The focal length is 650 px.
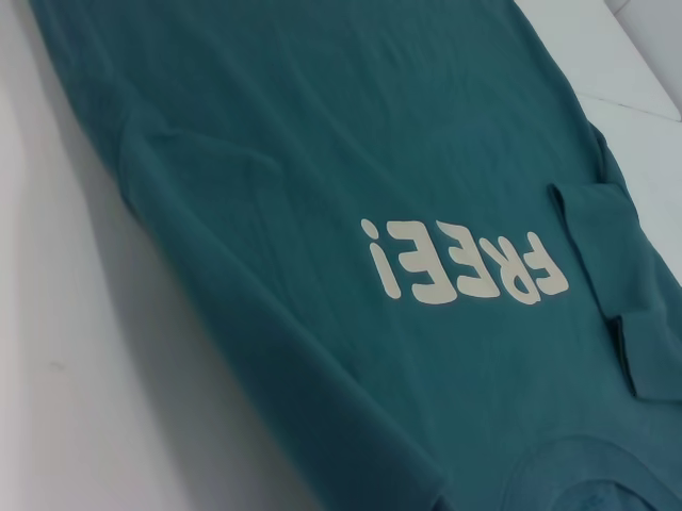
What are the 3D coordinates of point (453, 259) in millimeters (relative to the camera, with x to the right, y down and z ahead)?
(71, 0, 383)

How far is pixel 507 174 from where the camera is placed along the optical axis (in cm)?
48.0

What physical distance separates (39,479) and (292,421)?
0.278 feet

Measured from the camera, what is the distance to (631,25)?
0.904m

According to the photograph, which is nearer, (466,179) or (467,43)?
(466,179)

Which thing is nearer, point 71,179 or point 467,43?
point 71,179

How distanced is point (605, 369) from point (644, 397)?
1.29 inches

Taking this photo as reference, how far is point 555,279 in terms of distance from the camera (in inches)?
17.27

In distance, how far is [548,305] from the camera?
16.37 inches

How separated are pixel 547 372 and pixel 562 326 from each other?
0.047 metres

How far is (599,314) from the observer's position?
44.6 cm

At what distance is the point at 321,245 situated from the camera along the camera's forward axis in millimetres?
320

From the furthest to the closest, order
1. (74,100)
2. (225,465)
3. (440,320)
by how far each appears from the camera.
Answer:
(440,320), (74,100), (225,465)

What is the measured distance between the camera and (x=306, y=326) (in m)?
0.286

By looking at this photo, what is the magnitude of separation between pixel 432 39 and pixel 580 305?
0.242 meters

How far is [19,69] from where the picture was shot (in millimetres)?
284

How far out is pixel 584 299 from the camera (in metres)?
0.445

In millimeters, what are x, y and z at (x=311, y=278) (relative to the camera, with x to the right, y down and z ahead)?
(-10, 9, 304)

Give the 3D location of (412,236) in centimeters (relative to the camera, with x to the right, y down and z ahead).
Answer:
(4.5, -1.3, 37.1)

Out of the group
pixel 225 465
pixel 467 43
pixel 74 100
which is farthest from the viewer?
pixel 467 43

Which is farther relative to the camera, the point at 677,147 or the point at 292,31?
the point at 677,147

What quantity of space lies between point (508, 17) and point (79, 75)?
18.99 inches
